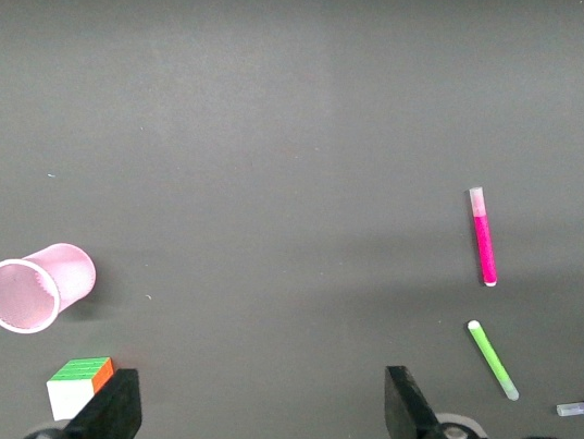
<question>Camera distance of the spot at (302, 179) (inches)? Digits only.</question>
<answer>21.2</answer>
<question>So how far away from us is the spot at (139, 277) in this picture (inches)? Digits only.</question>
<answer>22.4</answer>
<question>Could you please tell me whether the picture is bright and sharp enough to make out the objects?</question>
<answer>Yes, the lighting is soft and the objects are reasonably clear, though the top of the picture is a little darker.</answer>
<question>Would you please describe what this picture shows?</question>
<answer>A plain grey surface holds a pink cup lying on its side, a puzzle cube, a pink marker, a green marker and part of another pale object at the right edge, with dark gripper fingers at the bottom.</answer>
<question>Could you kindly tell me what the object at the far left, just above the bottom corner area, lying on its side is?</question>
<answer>A pink cup</answer>
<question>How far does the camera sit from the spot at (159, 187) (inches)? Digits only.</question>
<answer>21.5</answer>
